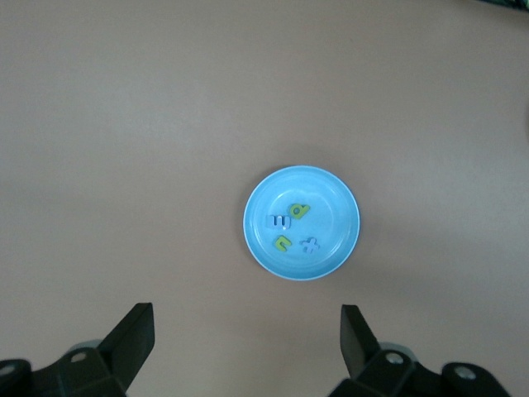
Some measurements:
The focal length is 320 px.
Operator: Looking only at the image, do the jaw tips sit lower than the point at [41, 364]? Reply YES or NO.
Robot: NO.
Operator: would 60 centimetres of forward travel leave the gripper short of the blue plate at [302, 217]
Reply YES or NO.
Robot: NO
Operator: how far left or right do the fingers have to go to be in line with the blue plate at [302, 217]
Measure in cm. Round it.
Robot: 7 centimetres right.
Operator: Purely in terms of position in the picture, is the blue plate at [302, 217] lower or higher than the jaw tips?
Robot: Higher.
